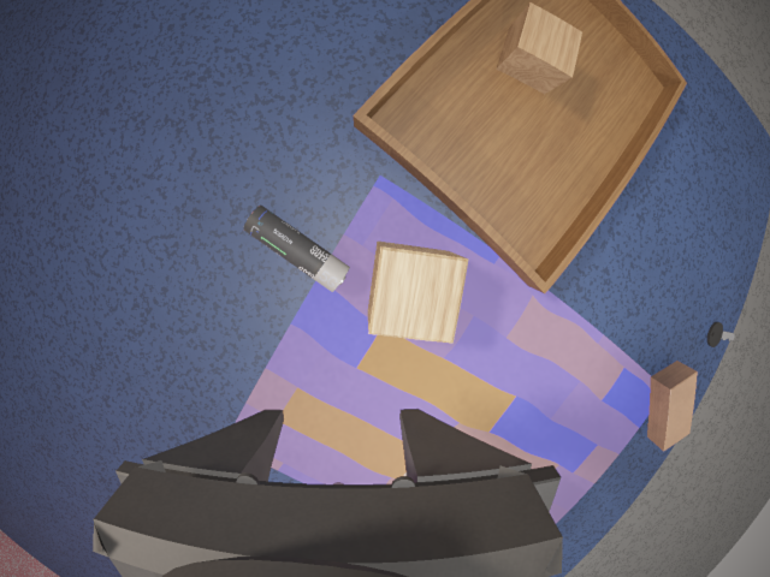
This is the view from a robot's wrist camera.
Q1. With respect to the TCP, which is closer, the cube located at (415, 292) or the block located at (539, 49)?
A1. the cube

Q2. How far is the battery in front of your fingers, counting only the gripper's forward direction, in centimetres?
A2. about 9 cm

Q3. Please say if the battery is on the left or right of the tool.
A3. left

